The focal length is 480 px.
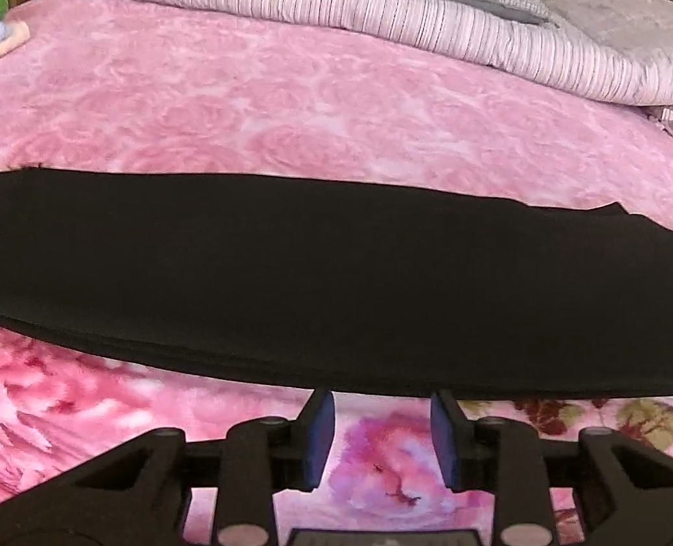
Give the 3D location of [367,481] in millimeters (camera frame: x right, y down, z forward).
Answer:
(14, 105, 230)

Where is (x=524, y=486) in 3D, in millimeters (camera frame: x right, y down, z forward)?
(31, 36, 72)

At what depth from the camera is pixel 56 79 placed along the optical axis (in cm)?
53.1

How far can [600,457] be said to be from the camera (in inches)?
3.01

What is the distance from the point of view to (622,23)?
99.3 cm

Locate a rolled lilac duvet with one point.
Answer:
(368, 9)

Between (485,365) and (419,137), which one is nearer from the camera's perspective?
(485,365)

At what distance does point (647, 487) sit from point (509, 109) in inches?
29.58

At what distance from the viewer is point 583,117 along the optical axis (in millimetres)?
792

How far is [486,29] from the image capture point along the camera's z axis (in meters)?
0.822

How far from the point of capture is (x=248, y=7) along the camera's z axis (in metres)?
0.828

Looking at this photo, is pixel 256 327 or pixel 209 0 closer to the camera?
pixel 256 327

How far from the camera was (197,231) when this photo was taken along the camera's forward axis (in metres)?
0.311

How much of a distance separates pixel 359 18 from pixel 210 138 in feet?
1.722

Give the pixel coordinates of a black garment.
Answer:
(368, 284)

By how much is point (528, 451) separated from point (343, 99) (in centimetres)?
59.2

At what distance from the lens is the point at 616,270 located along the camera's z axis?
0.378 m

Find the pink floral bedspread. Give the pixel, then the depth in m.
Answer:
(278,89), 0.600 m

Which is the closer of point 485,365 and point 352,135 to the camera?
point 485,365

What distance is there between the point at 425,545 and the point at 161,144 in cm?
45.3
